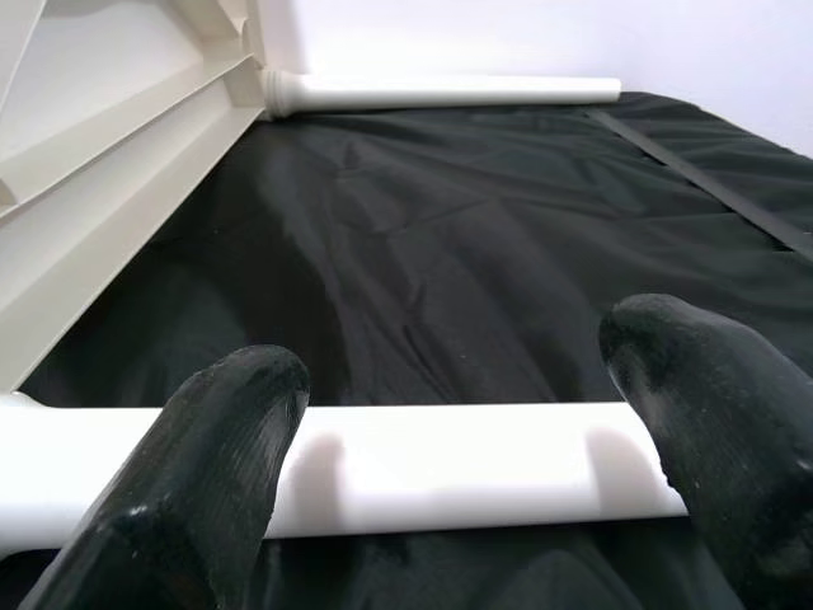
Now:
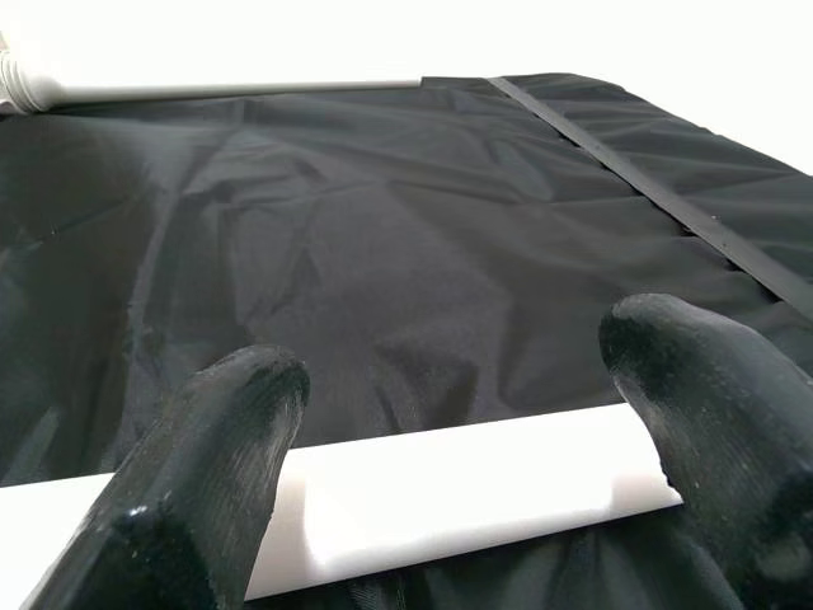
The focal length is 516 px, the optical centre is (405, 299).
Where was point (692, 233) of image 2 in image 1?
[787, 247]
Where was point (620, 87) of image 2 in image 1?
[700, 107]
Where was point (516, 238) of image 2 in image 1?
[618, 249]
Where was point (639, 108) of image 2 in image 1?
[721, 128]
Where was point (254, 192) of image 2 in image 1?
[375, 205]
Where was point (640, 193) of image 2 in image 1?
[731, 210]
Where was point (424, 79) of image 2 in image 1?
[508, 100]
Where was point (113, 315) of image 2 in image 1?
[294, 306]
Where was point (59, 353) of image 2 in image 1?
[264, 335]
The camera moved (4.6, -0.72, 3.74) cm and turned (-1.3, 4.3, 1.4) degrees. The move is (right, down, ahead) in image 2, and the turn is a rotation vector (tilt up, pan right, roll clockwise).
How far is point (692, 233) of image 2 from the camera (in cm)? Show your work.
Same point in image 1: (787, 247)
Lens distortion: small
Corrected for the turn = (787, 247) rotated by (1.3, -4.3, -1.4) degrees = (730, 230)
Disparity in x = 730 − 692 = 38 px
Pixels from centre = 730 − 405 = 325 px
Depth = (focal length × move right − pixels from centre × move ahead) / disparity = (516 × 4.6 − 325 × 3.74) / 38 = (2373.6 − 1215.5) / 38 = 1158.1 / 38 = 30.5 cm
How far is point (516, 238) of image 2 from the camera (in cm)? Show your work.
Same point in image 1: (618, 249)
Lens distortion: small
Corrected for the turn = (618, 249) rotated by (1.3, -4.3, -1.4) degrees = (573, 234)
Disparity in x = 573 − 516 = 57 px
Pixels from centre = 573 − 405 = 168 px
Depth = (focal length × move right − pixels from centre × move ahead) / disparity = (516 × 4.6 − 168 × 3.74) / 57 = (2373.6 − 628.32) / 57 = 1745.28 / 57 = 30.6 cm
